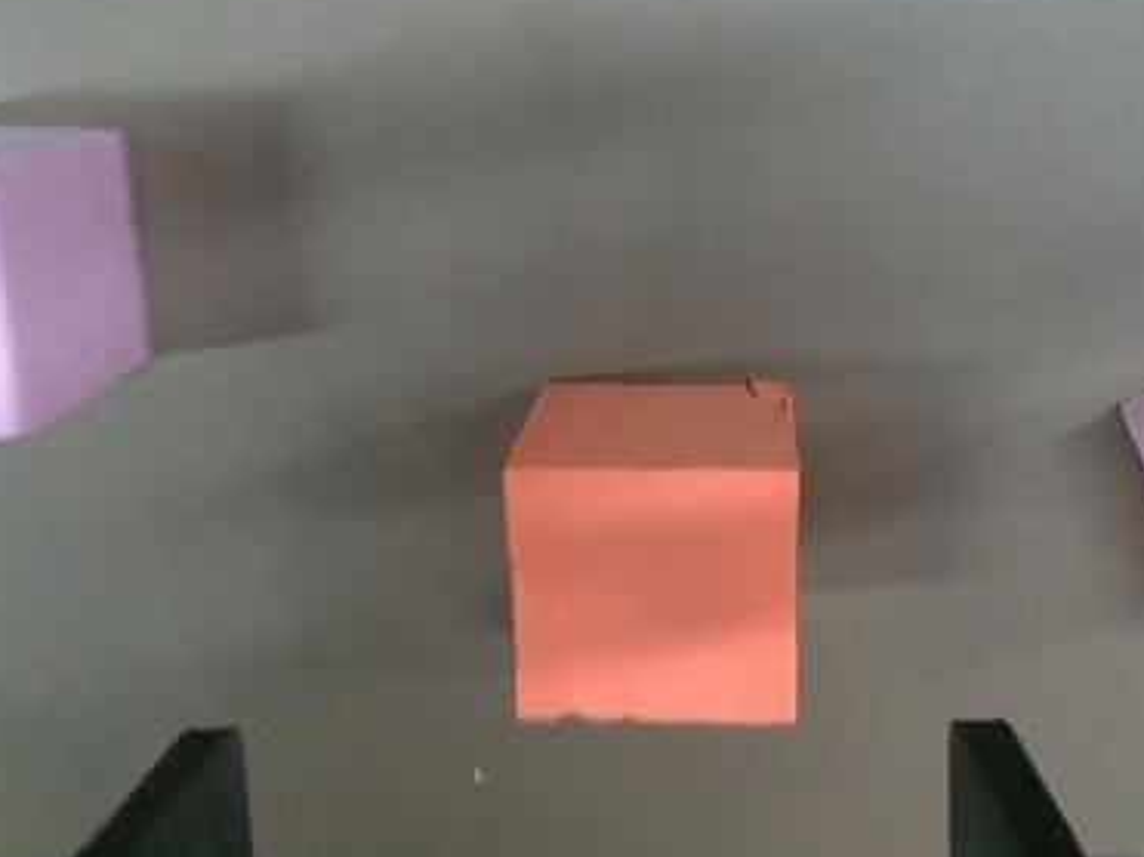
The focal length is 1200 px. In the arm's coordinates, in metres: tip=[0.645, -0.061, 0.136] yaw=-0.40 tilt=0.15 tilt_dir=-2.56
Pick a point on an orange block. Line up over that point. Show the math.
Orange block: pixel (649, 491)
Going straight down, the gripper lands at: (656, 493)
Error right in the image ~ -0.001 m
Error up in the image ~ 0.001 m
Image right, in the arm's axes = (cos(yaw), sin(yaw)) = (cos(-0.40), sin(-0.40)) = (0.921, -0.389)
Image up, in the arm's axes = (-sin(yaw), cos(yaw)) = (0.389, 0.921)
Move = error right * image right + error up * image up = -0.001 * (0.921, -0.389) + 0.001 * (0.389, 0.921) = (-0.001, 0.001) m
Goal = tip + move = (0.645, -0.061) + (-0.001, 0.001) = (0.644, -0.060) m
Length of the move = sqrt((-0.001)**2 + 0.001**2) = 0.001 m
Lined up before moving (within 0.02 m)? 0.001 < 0.02, so yes
